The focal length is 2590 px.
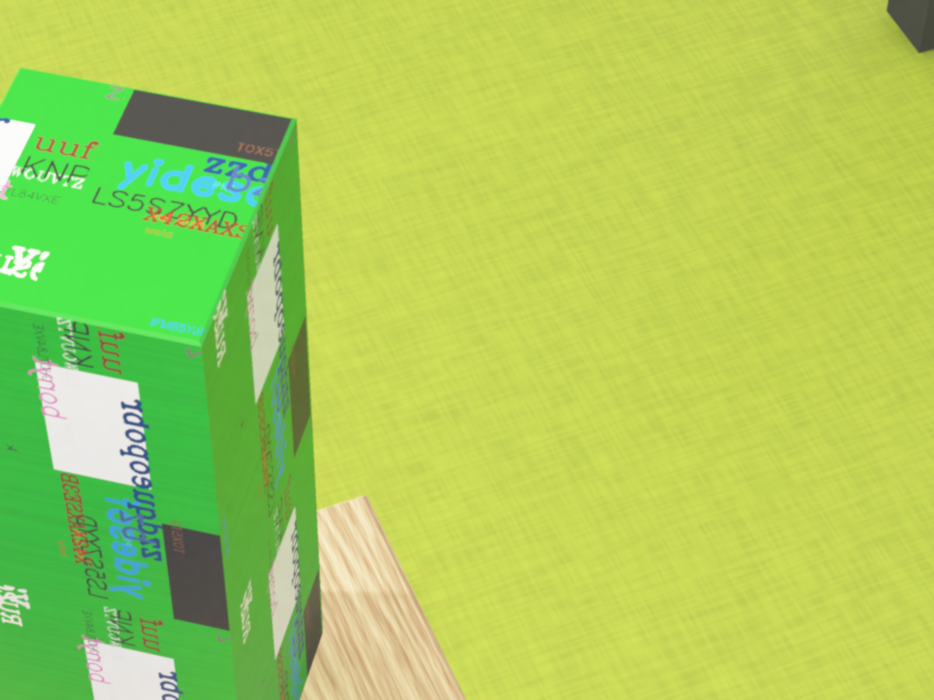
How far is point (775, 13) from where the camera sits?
2190mm

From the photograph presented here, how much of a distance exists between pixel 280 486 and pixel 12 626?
76mm

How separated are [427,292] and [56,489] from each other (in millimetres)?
1380

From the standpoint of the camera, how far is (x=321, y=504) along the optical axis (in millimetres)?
1846

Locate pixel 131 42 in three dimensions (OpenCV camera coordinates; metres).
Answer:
(-0.280, -0.256, 2.157)

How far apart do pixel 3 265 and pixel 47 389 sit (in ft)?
0.100

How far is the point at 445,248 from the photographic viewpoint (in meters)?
2.009

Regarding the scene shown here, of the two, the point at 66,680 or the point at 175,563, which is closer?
the point at 175,563

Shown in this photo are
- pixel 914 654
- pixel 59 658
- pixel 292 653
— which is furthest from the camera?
pixel 914 654

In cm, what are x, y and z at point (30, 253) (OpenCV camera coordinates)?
(-9.5, -2.1, 56.6)

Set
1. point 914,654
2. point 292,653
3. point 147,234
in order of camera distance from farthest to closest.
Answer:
point 914,654 > point 292,653 > point 147,234

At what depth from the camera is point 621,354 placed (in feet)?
6.369

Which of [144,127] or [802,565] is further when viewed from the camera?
[802,565]

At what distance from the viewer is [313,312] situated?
1.964 meters

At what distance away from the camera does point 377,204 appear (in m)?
2.039

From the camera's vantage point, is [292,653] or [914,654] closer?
[292,653]

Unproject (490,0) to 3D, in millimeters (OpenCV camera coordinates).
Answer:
(20, -297, 2197)

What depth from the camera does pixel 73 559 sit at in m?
0.624

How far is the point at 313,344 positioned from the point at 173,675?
129.4 centimetres

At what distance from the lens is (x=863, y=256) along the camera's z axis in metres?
2.010

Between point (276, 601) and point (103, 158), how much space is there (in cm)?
14.8

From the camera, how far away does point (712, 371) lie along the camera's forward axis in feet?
6.336

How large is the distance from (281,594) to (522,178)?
139.4cm
